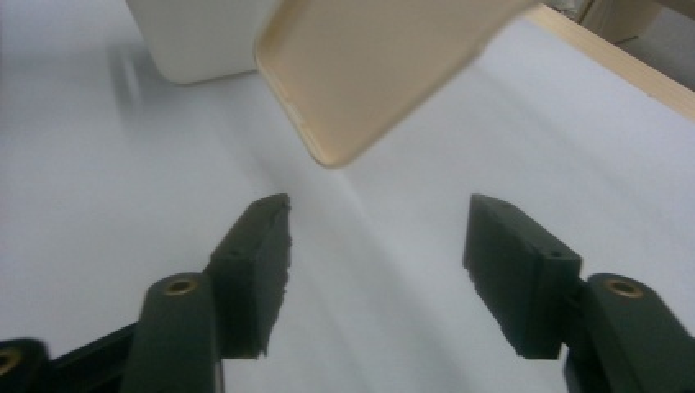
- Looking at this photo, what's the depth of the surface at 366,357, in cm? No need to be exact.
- Around 17 cm.
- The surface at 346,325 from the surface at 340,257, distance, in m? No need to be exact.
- Around 0.04 m.
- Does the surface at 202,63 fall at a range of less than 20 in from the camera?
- Yep.
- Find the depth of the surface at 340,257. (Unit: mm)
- Around 205 mm.
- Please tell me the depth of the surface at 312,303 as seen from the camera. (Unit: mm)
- Around 189 mm.
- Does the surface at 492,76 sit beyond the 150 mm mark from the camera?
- Yep.
